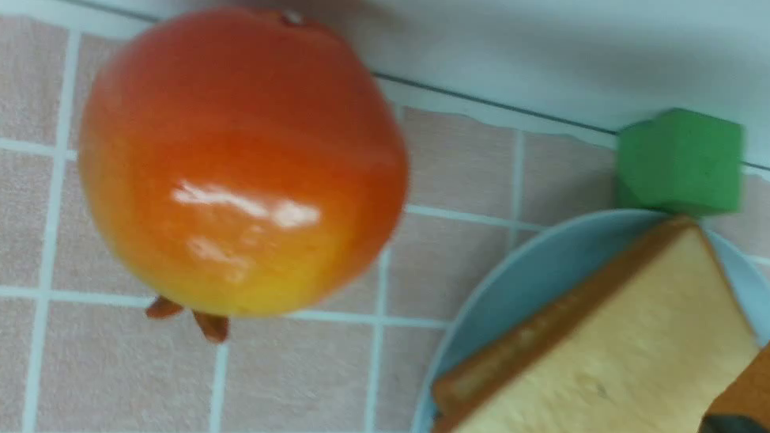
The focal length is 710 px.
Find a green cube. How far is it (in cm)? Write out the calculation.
Position in the image: (681, 160)
Edges: (615, 156), (742, 167)
Span in pixels = sqrt((742 - 615)^2 + (167 - 156)^2) = 127 px
Real span ≈ 5.0 cm
Distance from the camera = focal length * real span / span in pixels = 710 * 5.0 / 127 = 28.0 cm
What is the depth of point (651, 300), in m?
0.239
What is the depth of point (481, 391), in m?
0.225
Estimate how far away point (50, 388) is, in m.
0.206
